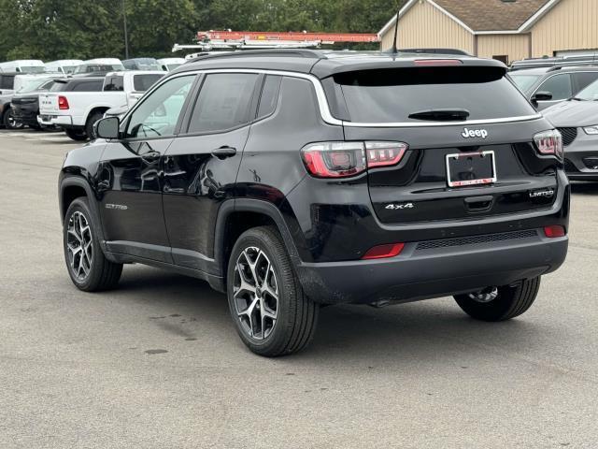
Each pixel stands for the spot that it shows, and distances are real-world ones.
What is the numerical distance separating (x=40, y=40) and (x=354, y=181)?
2958 inches

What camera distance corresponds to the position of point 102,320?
733 centimetres

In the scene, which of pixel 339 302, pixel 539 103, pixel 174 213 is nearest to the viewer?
pixel 339 302

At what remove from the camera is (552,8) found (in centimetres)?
4662

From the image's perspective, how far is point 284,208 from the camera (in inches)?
231

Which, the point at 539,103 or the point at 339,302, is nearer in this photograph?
the point at 339,302

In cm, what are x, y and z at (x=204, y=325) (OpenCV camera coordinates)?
(-62, 66, 711)

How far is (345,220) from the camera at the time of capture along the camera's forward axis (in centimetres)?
566

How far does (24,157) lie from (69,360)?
1859 centimetres

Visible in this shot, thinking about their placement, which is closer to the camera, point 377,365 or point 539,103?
point 377,365

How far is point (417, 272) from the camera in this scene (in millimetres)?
5711

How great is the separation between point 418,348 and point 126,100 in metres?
23.1

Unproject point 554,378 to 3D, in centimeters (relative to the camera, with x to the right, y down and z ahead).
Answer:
(134, 81, 570)

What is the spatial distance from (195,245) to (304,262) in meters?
1.20

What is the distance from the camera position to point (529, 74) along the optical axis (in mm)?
19000

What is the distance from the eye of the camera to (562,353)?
245 inches

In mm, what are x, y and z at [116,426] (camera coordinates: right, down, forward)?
(-844, 931, 5031)

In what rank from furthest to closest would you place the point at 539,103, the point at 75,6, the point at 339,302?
the point at 75,6 → the point at 539,103 → the point at 339,302

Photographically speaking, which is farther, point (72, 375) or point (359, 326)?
point (359, 326)

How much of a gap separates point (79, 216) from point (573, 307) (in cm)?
370

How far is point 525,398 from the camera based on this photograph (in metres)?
5.36

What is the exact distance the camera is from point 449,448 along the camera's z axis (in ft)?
15.2

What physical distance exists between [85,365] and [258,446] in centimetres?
176
